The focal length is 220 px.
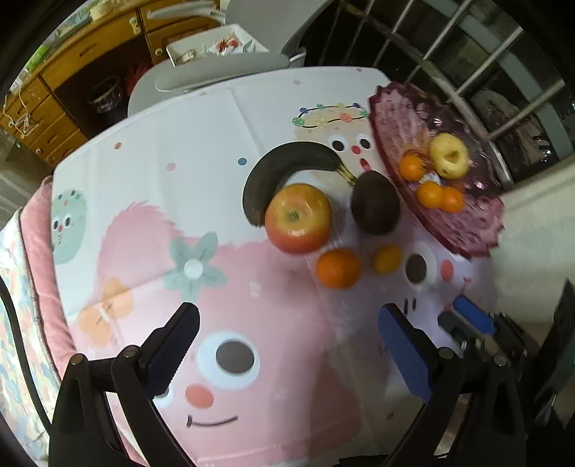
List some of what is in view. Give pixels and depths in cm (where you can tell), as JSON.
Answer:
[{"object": "dark banana", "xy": [280, 165], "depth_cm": 22.3}, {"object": "barred window", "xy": [485, 65]}, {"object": "pink cushion", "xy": [40, 269]}, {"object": "avocado", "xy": [376, 203], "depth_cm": 20.6}, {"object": "grey chair", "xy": [216, 72], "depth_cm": 25.2}, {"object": "red apple", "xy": [298, 217], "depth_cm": 18.8}]

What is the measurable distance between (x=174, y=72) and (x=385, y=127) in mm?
321

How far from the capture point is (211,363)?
20.2cm

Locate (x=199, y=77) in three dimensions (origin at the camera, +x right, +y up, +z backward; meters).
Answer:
(-0.131, 0.251, -0.244)

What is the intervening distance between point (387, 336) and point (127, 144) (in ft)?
1.18

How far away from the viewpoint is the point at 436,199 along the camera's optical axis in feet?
0.78

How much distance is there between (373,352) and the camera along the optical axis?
226mm

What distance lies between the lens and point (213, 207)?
0.23m

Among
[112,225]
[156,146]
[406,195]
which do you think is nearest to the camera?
[406,195]

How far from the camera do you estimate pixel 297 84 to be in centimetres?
28.5

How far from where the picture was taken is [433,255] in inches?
10.27

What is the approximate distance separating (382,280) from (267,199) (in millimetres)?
162

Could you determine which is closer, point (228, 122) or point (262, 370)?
point (262, 370)

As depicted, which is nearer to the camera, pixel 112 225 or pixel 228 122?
pixel 112 225

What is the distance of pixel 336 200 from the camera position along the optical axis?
0.25m

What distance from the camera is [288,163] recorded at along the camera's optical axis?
0.742 feet

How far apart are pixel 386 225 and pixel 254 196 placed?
0.452 feet

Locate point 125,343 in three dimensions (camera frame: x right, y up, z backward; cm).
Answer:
(-18.7, -11.6, -18.9)
